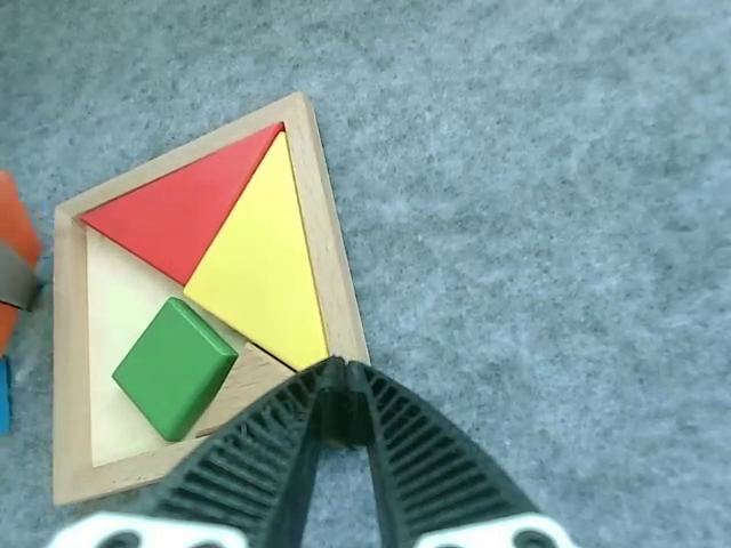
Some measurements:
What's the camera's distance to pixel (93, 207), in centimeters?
The depth is 20.7 centimeters.
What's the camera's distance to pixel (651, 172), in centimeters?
The depth is 14.5 centimeters.
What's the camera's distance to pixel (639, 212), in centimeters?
The depth is 14.3 centimeters.
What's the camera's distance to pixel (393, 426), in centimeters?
The depth is 10.4 centimeters.
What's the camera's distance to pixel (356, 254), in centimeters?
The depth is 16.9 centimeters.
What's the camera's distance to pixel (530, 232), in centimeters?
The depth is 15.2 centimeters.
